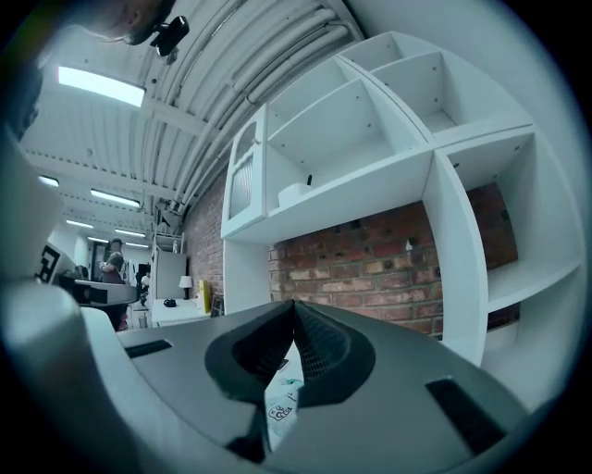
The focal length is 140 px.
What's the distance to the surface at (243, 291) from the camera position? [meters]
0.560 m.
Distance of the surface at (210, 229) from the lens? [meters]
1.577 m.
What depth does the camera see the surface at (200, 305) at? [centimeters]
119.8 cm.
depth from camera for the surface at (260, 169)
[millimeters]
423 mm.
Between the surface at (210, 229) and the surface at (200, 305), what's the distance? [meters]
0.901 m.
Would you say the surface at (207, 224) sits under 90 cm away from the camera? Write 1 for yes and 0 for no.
0
